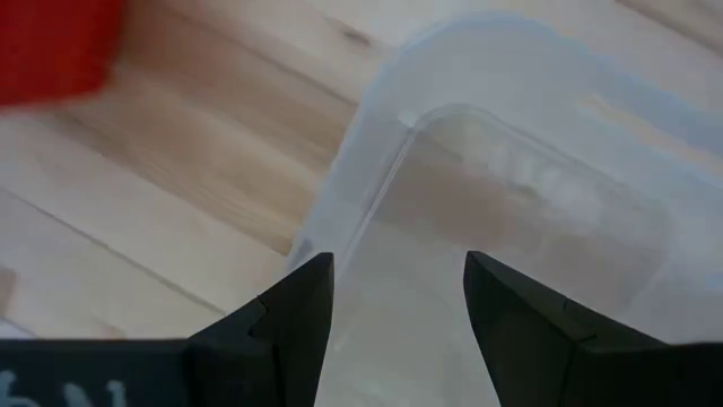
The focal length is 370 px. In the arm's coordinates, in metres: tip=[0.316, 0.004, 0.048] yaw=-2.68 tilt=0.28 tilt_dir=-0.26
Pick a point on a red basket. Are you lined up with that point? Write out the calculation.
Red basket: pixel (59, 33)
Spot straight below the gripper: (415, 226)
Offset right in the image ≈ -0.135 m
Offset up in the image ≈ 0.078 m
Image right, in the arm's axes = (cos(yaw), sin(yaw)) = (cos(-2.68), sin(-2.68)) = (-0.895, -0.445)
Image up, in the arm's axes = (-sin(yaw), cos(yaw)) = (0.445, -0.895)
Move = offset right * image right + offset up * image up = -0.135 * (-0.895, -0.445) + 0.078 * (0.445, -0.895) = (0.156, -0.010) m
Goal = tip + move = (0.316, 0.004) + (0.156, -0.010) = (0.472, -0.006) m
Length of the move = sqrt(0.156^2 + (-0.010)^2) = 0.156 m
Lined up (within 0.02 m)? 0.156 >= 0.02, so no
